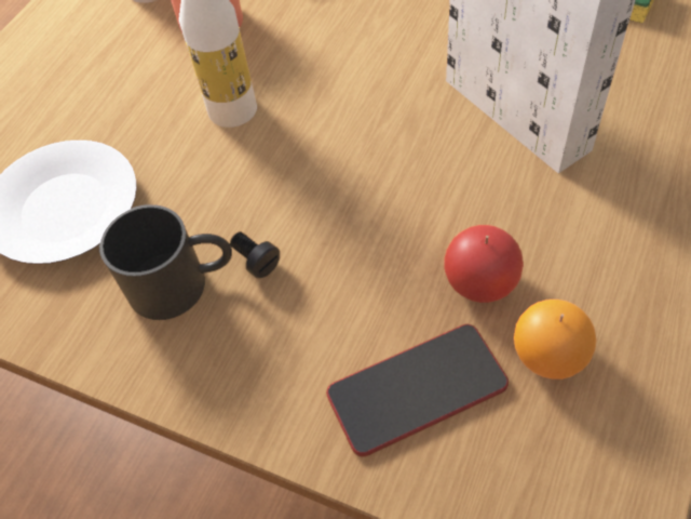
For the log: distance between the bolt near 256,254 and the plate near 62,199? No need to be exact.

26 cm

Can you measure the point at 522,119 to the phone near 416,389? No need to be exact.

33 cm

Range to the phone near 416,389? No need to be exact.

70 cm

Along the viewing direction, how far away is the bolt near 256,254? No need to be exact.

76 cm

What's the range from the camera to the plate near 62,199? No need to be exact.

86 cm

